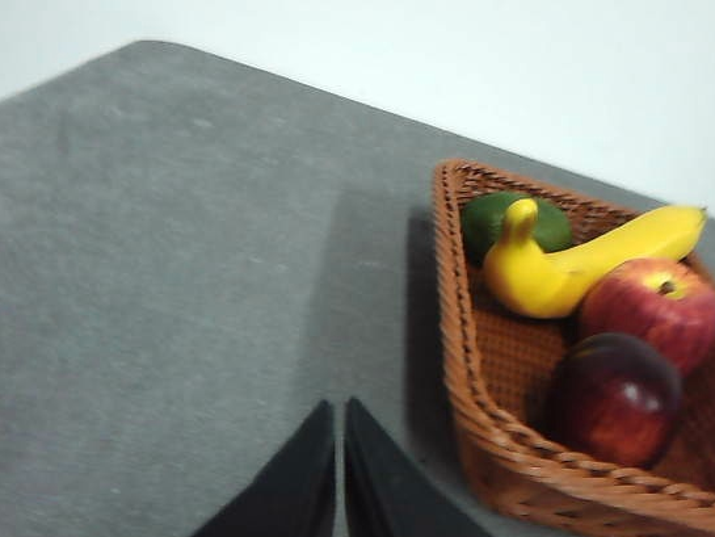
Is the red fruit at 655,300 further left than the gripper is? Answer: no
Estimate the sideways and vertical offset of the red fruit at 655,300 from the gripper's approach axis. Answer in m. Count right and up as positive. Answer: [0.170, -0.056]
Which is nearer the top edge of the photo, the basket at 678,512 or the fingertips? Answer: the fingertips
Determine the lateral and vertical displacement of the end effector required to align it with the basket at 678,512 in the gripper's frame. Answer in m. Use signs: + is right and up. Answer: [0.121, -0.085]
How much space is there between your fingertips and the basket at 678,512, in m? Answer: 0.162
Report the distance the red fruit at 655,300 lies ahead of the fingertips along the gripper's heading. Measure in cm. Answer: 19.5
